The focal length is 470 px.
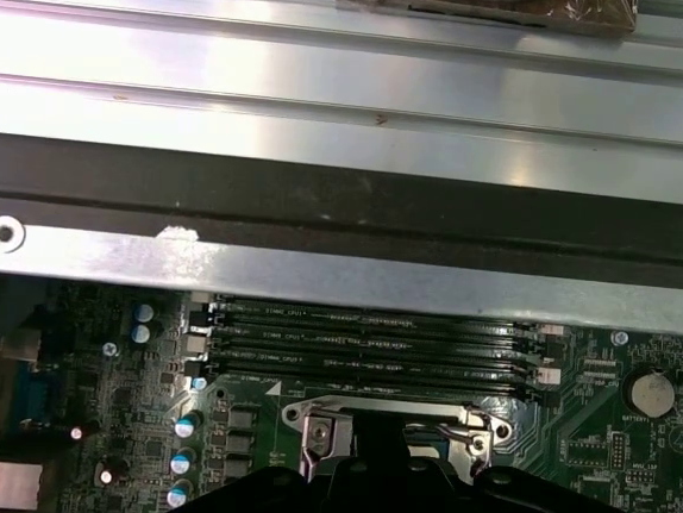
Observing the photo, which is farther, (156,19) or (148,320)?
(156,19)

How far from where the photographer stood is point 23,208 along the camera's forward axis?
63 millimetres

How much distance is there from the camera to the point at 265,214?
6.3 centimetres

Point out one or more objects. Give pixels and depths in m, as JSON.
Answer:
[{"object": "case wall", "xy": [327, 266], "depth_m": 0.064}]

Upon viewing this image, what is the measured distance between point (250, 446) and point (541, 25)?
25.6 centimetres

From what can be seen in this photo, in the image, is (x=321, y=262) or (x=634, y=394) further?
(x=634, y=394)

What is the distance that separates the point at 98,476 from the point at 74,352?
0.175 feet

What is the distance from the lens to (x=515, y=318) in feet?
0.21

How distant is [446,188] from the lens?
0.06 metres

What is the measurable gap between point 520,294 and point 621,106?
0.24 metres

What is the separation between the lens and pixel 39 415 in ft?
0.66

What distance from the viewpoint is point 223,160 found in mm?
64

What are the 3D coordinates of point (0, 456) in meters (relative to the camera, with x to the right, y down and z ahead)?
(-0.129, 0.075, 0.178)

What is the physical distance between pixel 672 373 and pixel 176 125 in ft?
0.88

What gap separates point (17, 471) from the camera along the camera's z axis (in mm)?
175

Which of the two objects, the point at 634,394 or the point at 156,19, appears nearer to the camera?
the point at 634,394

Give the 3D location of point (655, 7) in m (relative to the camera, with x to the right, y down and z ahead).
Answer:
(0.173, -0.137, 0.255)

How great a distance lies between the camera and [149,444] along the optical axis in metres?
0.20
